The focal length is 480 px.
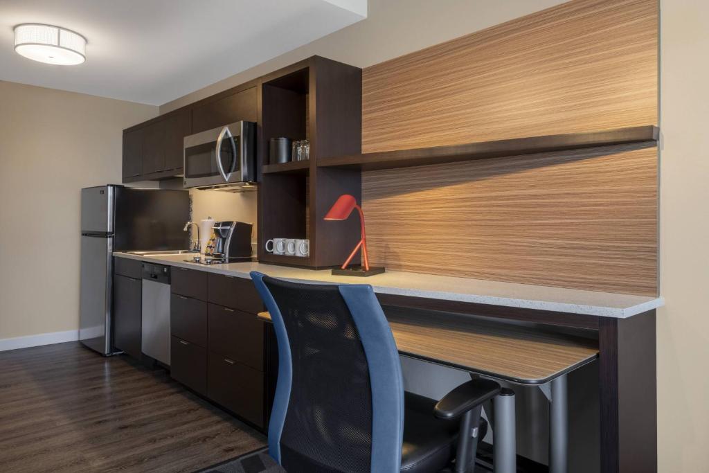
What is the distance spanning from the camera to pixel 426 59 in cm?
248

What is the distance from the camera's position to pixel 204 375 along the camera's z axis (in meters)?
2.93

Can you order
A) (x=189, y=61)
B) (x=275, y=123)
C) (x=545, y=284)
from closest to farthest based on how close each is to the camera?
(x=545, y=284), (x=275, y=123), (x=189, y=61)

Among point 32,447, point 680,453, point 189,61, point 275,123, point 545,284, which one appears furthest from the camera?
point 189,61

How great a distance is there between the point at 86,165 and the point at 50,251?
2.82 feet

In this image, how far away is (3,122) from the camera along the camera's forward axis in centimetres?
413

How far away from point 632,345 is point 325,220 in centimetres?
162

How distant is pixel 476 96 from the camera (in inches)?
89.4

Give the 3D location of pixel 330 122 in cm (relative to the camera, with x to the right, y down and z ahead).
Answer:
(-13, -63, 266)

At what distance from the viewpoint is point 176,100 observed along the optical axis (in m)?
4.71

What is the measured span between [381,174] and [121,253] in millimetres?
2440

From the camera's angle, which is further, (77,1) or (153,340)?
(153,340)

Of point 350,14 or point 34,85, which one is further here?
point 34,85

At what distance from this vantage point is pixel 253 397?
8.36 feet

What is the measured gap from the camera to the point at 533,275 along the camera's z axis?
2072 millimetres

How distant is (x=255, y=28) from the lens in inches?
117

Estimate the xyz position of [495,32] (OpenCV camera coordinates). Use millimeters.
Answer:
(640, -924, 2189)

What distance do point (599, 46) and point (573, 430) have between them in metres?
1.52

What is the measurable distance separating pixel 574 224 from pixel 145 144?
3.71 m

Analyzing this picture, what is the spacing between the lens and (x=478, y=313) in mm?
1724

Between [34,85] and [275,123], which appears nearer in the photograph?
[275,123]

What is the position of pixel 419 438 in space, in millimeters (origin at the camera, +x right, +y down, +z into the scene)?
(175, 546, 1307)

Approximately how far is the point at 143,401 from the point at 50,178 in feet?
8.31
